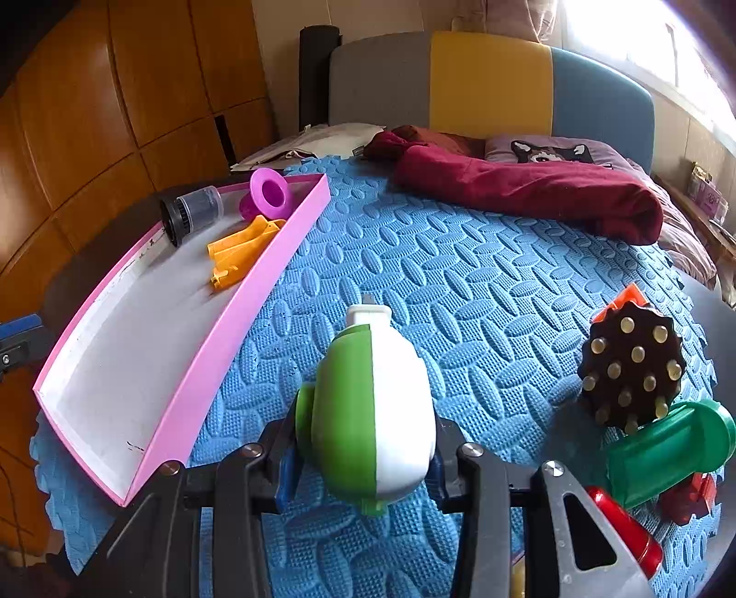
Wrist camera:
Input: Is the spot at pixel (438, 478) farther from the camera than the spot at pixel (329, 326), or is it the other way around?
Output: The spot at pixel (329, 326).
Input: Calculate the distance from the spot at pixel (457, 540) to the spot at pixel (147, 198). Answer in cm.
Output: 96.2 centimeters.
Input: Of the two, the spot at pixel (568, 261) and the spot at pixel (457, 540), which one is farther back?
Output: The spot at pixel (568, 261).
